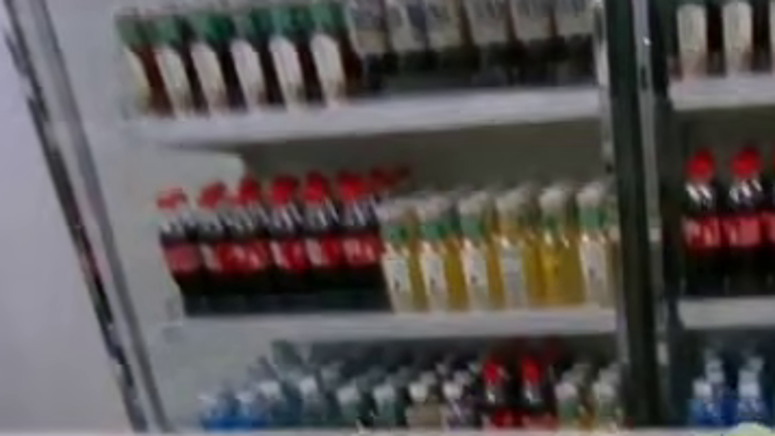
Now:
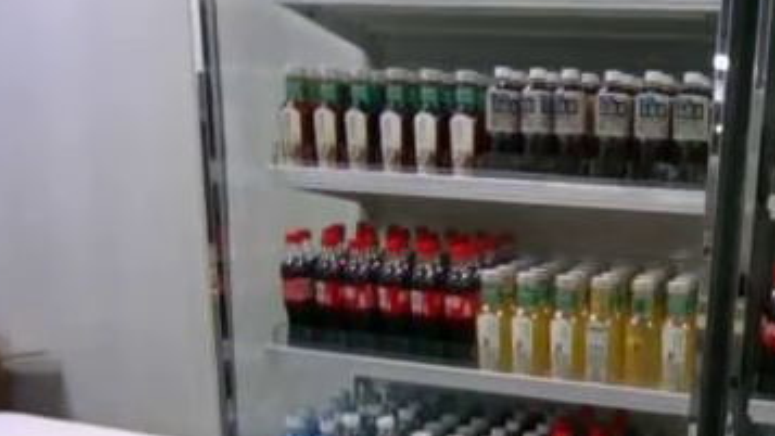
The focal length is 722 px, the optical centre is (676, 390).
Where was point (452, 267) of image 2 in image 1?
[347, 210]
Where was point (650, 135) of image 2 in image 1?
[532, 35]
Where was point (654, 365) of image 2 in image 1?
[576, 284]
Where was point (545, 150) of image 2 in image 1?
[422, 67]
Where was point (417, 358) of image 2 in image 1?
[329, 313]
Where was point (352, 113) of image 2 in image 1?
[199, 51]
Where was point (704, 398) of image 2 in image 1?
[630, 312]
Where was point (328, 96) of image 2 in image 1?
[169, 34]
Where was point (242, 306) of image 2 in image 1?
[123, 284]
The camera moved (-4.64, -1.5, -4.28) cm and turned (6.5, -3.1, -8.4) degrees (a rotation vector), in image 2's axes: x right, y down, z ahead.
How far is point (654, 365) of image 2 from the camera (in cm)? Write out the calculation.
Same point in image 1: (576, 284)
Lens distortion: small
With the camera's turn undone = (576, 284) rotated by (-6.5, 3.1, 8.4) degrees = (627, 356)
Shift in x = 627 - 654 = -27 px
Pixels from centre = 627 - 676 = -49 px
Depth = (focal length × move right - pixels from centre × move ahead) / shift = (722 × (-4.64) - (-49) × (-4.28)) / (-27) = (-3350.08 - 209.72) / (-27) = -3559.8 / (-27) = 131.8 cm
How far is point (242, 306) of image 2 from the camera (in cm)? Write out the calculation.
Same point in image 1: (123, 284)
Lens distortion: small
With the camera's turn undone = (123, 284) rotated by (-6.5, 3.1, 8.4) degrees = (205, 296)
Shift in x = 205 - 242 = -37 px
Pixels from centre = 205 - 676 = -471 px
Depth = (focal length × move right - pixels from centre × move ahead) / shift = (722 × (-4.64) - (-471) × (-4.28)) / (-37) = (-3350.08 - 2015.88) / (-37) = -5365.96 / (-37) = 145.0 cm
